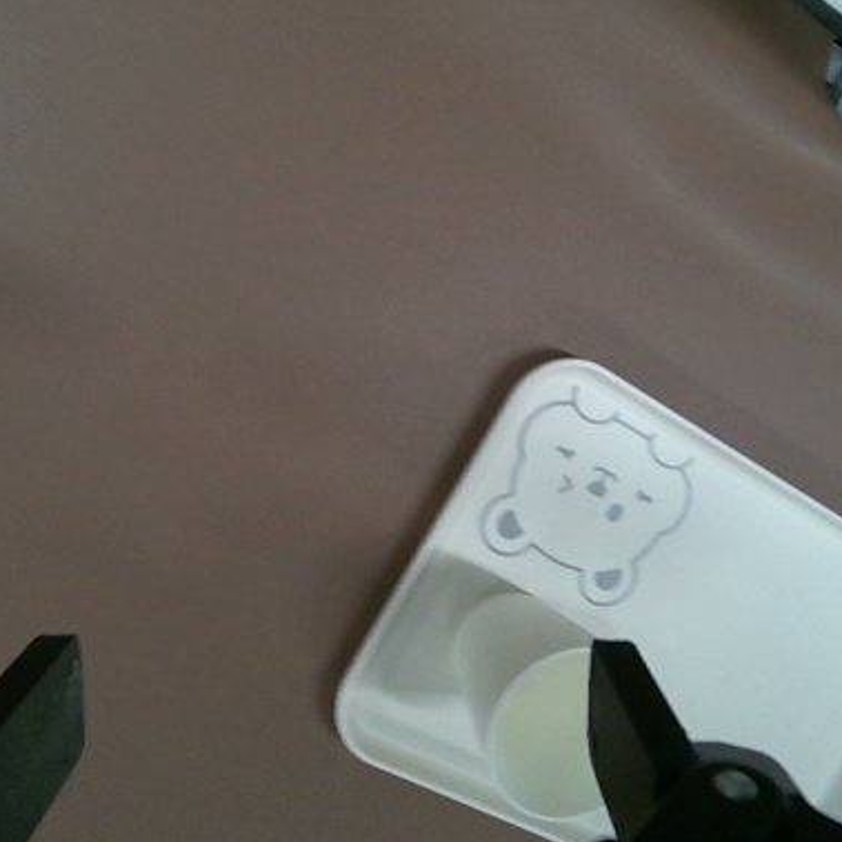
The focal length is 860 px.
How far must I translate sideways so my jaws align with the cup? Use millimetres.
About 65 millimetres to the right, I think.
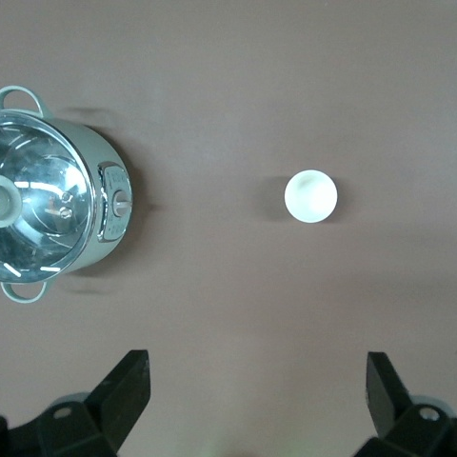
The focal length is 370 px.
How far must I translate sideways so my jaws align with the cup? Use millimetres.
About 56 millimetres to the right, I think.
